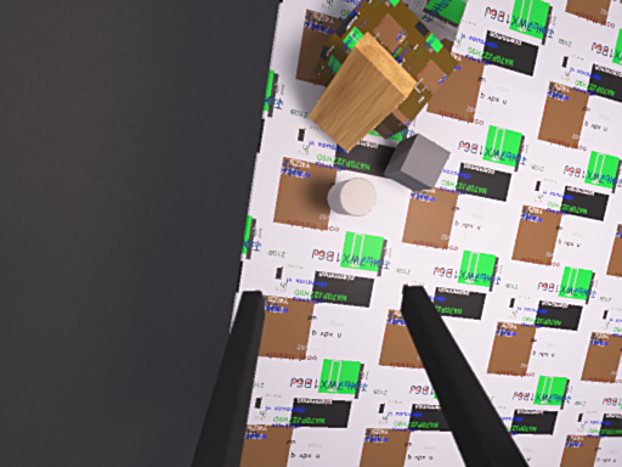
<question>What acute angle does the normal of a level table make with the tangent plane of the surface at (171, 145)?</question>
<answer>approx. 90°</answer>
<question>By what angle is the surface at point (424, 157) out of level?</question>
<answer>approx. 0°</answer>
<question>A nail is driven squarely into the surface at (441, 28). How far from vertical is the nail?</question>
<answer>approx. 90°</answer>
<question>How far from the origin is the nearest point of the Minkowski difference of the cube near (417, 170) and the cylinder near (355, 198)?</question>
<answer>approx. 1.4 inches</answer>
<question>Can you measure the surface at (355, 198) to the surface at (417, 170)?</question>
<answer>approx. 2.9 inches</answer>
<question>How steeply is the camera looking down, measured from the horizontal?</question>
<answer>approx. 79°</answer>
